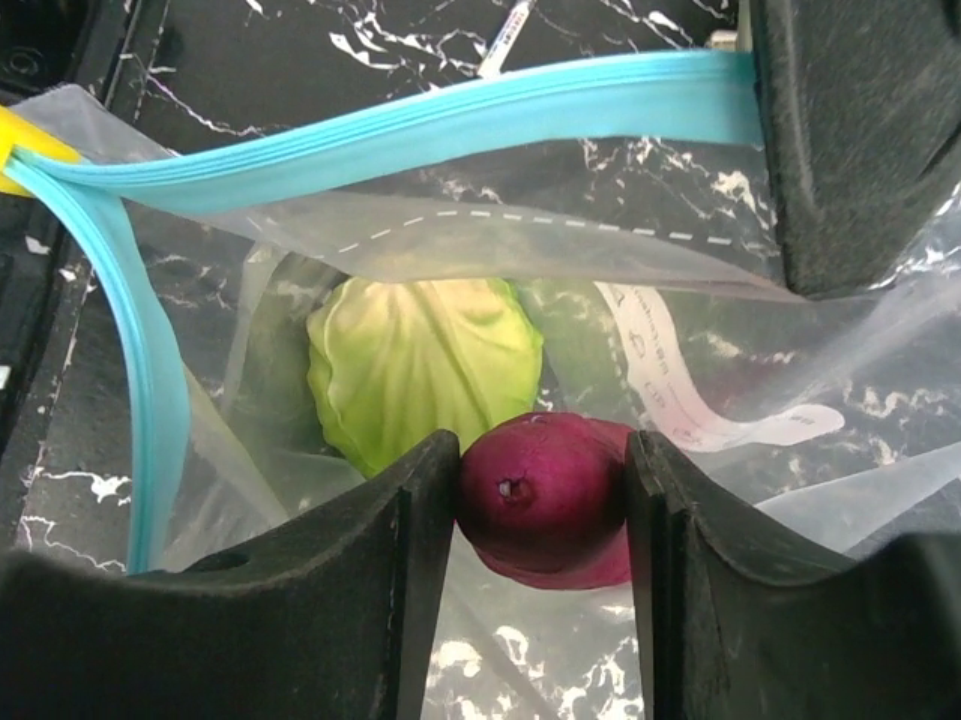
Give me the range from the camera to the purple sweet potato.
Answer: About 13.5 centimeters.
